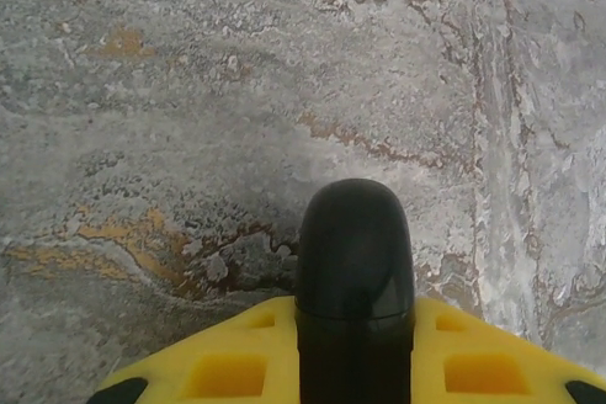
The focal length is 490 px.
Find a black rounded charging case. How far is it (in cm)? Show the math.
Pixel: (354, 277)
Edge pixels: (296, 308), (414, 308)
Size in the image = 414 - 296 = 118 px
True size ≈ 1.9 cm
Distance from the camera = focal length × true size / size in the image = 490 × 1.9 / 118 = 7.9 cm
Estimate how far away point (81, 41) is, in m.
0.09
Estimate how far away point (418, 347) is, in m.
0.07
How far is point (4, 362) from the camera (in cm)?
7.6
